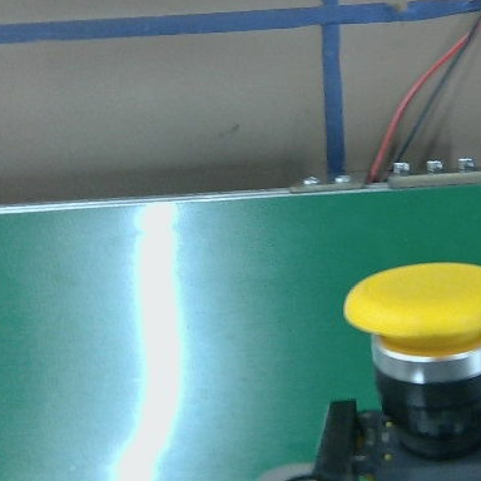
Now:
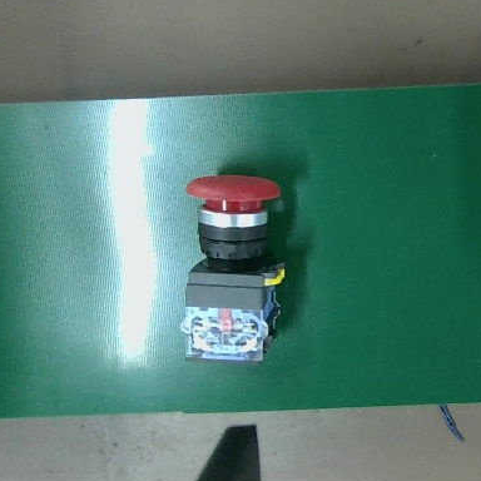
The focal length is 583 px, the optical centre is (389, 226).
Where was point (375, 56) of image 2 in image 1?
[193, 144]
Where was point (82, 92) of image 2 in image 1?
out of view
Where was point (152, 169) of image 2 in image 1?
out of view
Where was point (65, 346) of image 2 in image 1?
out of view
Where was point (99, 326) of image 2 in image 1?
out of view
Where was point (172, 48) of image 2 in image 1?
out of view
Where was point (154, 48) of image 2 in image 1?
out of view
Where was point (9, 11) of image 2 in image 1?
out of view
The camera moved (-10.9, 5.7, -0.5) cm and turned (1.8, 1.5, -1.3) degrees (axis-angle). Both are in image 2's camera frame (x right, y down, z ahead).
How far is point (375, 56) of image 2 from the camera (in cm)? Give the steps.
In image 1: (193, 144)
Lens distortion: small
With the camera's turn undone = (193, 144) rotated by (-1.8, -1.5, 1.3) degrees = (178, 157)
Shift in x = 178 − 375 = -197 px
Pixels from centre = 178 − 389 = -211 px
Depth = (focal length × move right − pixels from centre × move ahead) / shift = (583 × (-10.9) − (-211) × (-0.5)) / (-197) = (-6354.7 − 105.5) / (-197) = -6460.2 / (-197) = 32.8 cm
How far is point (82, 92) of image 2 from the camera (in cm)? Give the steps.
In image 1: out of view, so can't triangulate
Depth ≈ 33.2 cm
